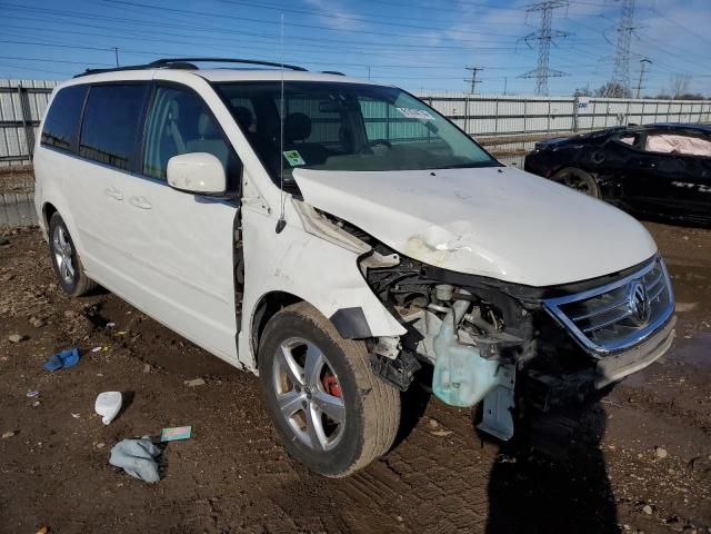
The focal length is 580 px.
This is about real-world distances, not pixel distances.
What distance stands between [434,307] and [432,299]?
0.04 metres

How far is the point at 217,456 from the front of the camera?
10.2 feet

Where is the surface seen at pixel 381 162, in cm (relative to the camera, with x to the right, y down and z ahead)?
(15, -60, 331)

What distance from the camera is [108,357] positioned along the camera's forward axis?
429 cm

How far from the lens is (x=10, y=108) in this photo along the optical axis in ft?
42.9

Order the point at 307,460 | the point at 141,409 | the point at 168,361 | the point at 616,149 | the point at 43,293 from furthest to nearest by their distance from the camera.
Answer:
the point at 616,149 > the point at 43,293 > the point at 168,361 > the point at 141,409 > the point at 307,460

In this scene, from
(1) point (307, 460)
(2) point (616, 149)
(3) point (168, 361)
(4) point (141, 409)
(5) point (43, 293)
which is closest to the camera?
(1) point (307, 460)

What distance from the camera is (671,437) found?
3.21 meters

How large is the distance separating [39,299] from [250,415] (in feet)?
10.2

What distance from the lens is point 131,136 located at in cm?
389

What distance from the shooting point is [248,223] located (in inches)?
117

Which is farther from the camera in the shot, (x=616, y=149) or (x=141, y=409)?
(x=616, y=149)

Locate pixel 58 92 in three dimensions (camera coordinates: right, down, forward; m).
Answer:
(-2.70, -1.58, 5.23)

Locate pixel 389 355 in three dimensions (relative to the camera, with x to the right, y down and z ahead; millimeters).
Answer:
(142, 371, 2422)

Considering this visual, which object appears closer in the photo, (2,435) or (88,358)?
(2,435)

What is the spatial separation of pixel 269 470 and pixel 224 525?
42 centimetres

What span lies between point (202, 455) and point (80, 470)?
0.61 meters

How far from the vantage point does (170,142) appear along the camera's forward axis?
357cm

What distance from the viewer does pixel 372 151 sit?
136 inches

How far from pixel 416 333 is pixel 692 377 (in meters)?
2.48

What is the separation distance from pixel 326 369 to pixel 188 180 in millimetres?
1176

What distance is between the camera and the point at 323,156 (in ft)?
10.7
